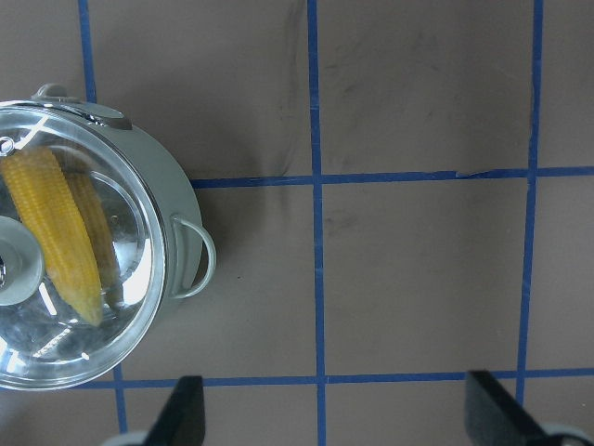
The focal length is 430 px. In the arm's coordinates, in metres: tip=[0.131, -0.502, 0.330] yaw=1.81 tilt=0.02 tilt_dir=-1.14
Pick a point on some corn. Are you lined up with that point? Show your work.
Corn: at (32, 172)
Going straight down, the gripper lands at: (317, 246)
Gap right in the image: about -0.257 m
Gap up in the image: about 0.085 m
Image right, in the arm's axes = (cos(yaw), sin(yaw)) = (cos(1.81), sin(1.81)) = (-0.237, 0.972)
Image up, in the arm's axes = (-sin(yaw), cos(yaw)) = (-0.972, -0.237)
Move = gap right * image right + gap up * image up = -0.257 * (-0.237, 0.972) + 0.085 * (-0.972, -0.237) = (-0.022, -0.270) m
New position = tip + move = (0.131, -0.502) + (-0.022, -0.270) = (0.109, -0.772) m
Distance to move = sqrt((-0.022)^2 + (-0.270)^2) = 0.271 m
Lined up (within 0.02 m)? 0.271 >= 0.02, so no
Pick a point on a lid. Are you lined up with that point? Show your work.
Lid: at (83, 243)
Going straight down, the gripper lands at: (317, 246)
Gap right in the image: about -0.224 m
Gap up in the image: about 0.017 m
Image right, in the arm's axes = (cos(yaw), sin(yaw)) = (cos(1.81), sin(1.81)) = (-0.237, 0.972)
Image up, in the arm's axes = (-sin(yaw), cos(yaw)) = (-0.972, -0.237)
Move = gap right * image right + gap up * image up = -0.224 * (-0.237, 0.972) + 0.017 * (-0.972, -0.237) = (0.037, -0.222) m
New position = tip + move = (0.131, -0.502) + (0.037, -0.222) = (0.168, -0.724) m
Distance to move = sqrt(0.037^2 + (-0.222)^2) = 0.225 m
Lined up (within 0.02 m)? 0.225 >= 0.02, so no
